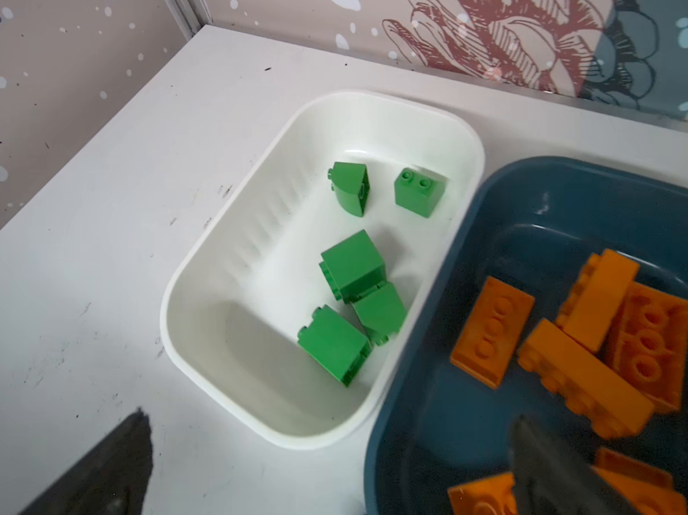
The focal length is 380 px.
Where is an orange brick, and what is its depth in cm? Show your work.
Pixel: (482, 353)
Edge pixels: (472, 375), (513, 287)
Size in the image = √((513 - 472)² + (375 - 287)²) = 97 px
True size ≈ 6.5 cm
Distance = focal length · true size / size in the image = 380 · 6.5 / 97 = 25.5 cm
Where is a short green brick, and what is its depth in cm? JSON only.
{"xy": [330, 339], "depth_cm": 25.3}
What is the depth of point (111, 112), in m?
0.56
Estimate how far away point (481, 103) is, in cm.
37.4
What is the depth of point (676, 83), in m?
0.33
